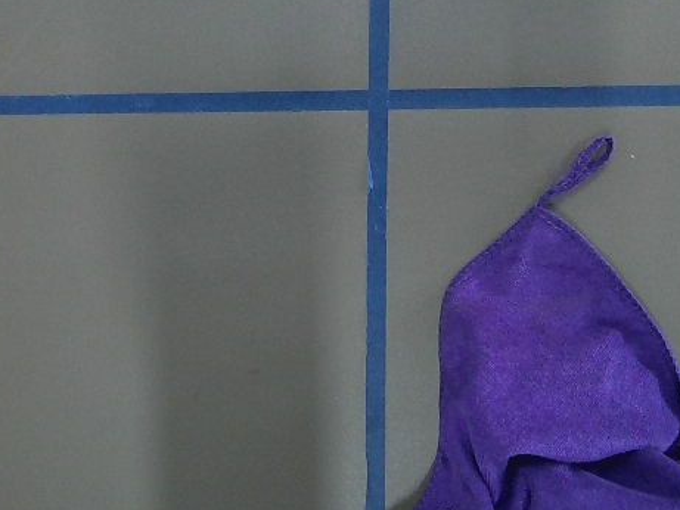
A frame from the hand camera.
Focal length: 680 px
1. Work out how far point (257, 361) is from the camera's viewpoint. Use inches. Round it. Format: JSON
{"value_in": 14}
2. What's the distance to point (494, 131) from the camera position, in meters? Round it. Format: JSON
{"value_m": 0.33}
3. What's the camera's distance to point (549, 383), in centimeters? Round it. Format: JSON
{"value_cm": 32}
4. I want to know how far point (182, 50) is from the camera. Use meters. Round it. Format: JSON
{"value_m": 0.35}
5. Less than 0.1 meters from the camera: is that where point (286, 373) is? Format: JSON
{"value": false}
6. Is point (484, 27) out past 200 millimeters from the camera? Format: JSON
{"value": true}
